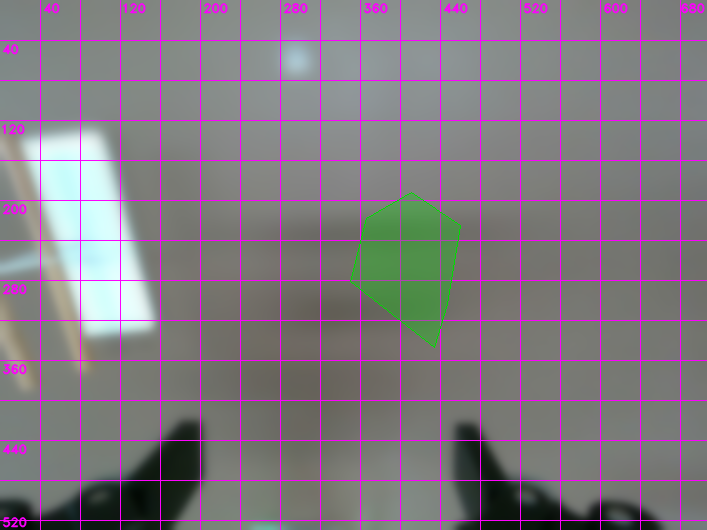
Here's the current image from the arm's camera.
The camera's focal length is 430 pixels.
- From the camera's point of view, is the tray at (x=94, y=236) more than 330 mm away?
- Yes.
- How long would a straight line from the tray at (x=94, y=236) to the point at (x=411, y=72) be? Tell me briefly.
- roughly 408 mm
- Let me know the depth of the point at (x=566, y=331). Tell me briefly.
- Around 530 mm.
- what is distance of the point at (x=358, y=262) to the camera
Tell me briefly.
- About 509 mm from the camera.
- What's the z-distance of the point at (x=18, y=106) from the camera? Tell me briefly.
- It's about 464 mm away.
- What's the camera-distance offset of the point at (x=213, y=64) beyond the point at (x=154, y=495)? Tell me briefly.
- Around 332 mm deeper.
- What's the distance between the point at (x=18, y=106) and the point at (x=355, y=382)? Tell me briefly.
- It's about 500 mm.
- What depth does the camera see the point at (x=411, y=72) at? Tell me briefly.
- About 445 mm from the camera.
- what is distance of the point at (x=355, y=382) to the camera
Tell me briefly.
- 559 mm from the camera.
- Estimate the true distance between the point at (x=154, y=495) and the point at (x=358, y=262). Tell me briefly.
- Roughly 404 mm.
